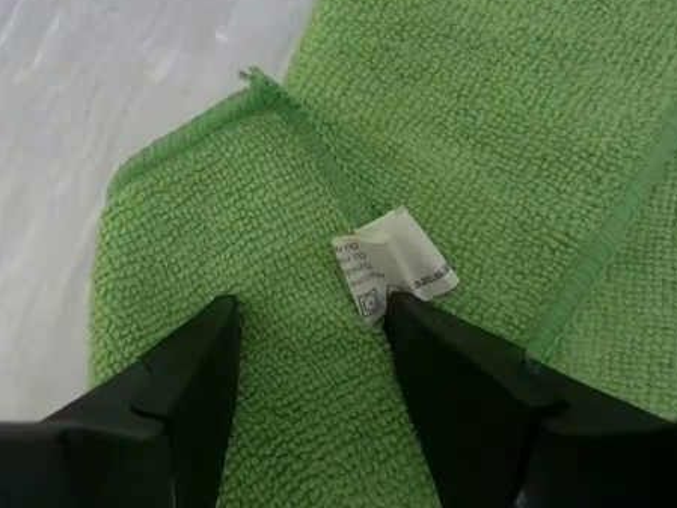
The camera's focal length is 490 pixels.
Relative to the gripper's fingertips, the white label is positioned two centimetres to the right, one centimetre up and zero centimetres forward.
